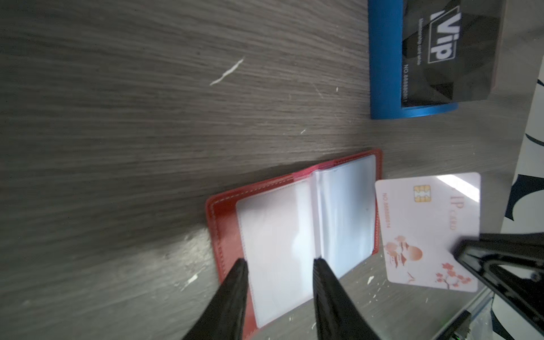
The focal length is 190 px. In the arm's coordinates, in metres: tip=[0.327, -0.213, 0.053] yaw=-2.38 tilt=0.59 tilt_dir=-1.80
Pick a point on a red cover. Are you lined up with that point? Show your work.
Red cover: at (221, 216)
Where the gripper would land: (246, 237)
Gap right in the image ≈ -0.016 m
Gap up in the image ≈ 0.017 m
Image right, in the arm's axes = (cos(yaw), sin(yaw)) = (cos(-2.38), sin(-2.38)) = (-0.724, -0.690)
Image up, in the arm's axes = (-sin(yaw), cos(yaw)) = (0.690, -0.724)
Move = gap right × image right + gap up × image up = -0.016 × (-0.724, -0.690) + 0.017 × (0.690, -0.724) = (0.023, -0.001) m
Goal = tip + move = (0.327, -0.213) + (0.023, -0.001) = (0.350, -0.214) m
Length of the move = √(0.023² + (-0.001)²) = 0.023 m
Lined up (within 0.02 m)? 0.023 ≥ 0.02, so no
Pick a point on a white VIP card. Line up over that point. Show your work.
White VIP card: at (429, 207)
Where the gripper would land: (246, 237)
Gap right in the image ≈ 0.102 m
Gap up in the image ≈ 0.020 m
Image right, in the arm's axes = (cos(yaw), sin(yaw)) = (cos(-2.38), sin(-2.38)) = (-0.724, -0.690)
Image up, in the arm's axes = (-sin(yaw), cos(yaw)) = (0.690, -0.724)
Move = gap right × image right + gap up × image up = 0.102 × (-0.724, -0.690) + 0.020 × (0.690, -0.724) = (-0.060, -0.085) m
Goal = tip + move = (0.327, -0.213) + (-0.060, -0.085) = (0.267, -0.298) m
Length of the move = √((-0.060)² + (-0.085)²) = 0.104 m
Already lined up (within 0.02 m)? 0.104 ≥ 0.02, so no
